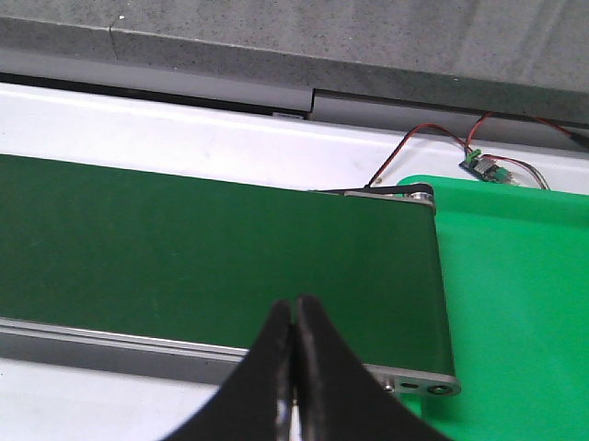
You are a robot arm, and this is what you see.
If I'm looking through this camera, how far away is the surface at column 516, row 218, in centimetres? I'd estimate 47.0cm.
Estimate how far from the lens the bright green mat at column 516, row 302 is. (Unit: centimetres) Close to 40.7cm.
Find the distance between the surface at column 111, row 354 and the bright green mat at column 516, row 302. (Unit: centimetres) About 33.8cm apart.
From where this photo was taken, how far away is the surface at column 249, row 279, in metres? I'd say 0.330m.
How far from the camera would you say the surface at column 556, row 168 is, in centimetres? It's roughly 53.3cm from the lens.
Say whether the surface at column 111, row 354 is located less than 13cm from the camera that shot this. nope
